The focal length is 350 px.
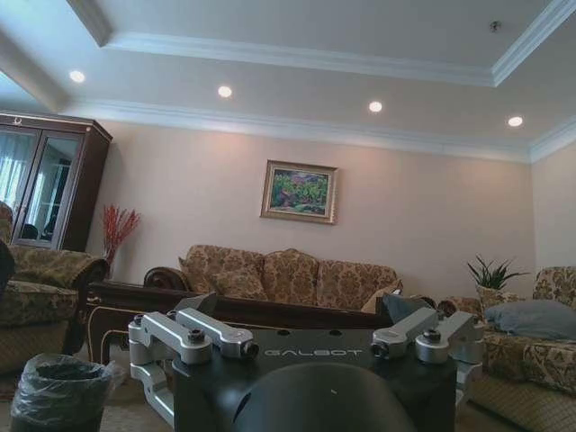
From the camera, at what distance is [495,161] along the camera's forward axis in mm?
3933

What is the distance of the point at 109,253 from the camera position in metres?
3.430

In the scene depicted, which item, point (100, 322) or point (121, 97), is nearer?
point (100, 322)

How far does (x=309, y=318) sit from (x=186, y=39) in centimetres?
269.0

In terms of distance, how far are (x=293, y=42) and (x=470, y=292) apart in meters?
2.912

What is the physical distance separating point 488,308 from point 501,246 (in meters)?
1.904

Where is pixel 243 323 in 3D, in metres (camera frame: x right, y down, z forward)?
(-0.172, 0.459, 1.536)

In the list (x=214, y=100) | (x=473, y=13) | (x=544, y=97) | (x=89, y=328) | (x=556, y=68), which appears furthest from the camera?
(x=214, y=100)

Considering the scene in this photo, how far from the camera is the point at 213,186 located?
3832mm

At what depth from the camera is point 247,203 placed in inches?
149.24

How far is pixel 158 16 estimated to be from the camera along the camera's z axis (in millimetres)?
2820

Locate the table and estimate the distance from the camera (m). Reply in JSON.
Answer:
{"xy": [271, 313], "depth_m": 1.530}

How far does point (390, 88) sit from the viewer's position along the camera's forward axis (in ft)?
10.566

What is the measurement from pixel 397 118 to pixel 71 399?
3.643m

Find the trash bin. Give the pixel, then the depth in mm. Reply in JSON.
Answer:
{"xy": [58, 391], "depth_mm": 916}

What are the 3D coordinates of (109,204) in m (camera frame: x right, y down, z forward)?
(-1.866, -0.149, 3.770)

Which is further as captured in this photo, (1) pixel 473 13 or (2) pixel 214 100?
(2) pixel 214 100

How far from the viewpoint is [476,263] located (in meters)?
3.667

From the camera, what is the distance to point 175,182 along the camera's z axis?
3838 millimetres
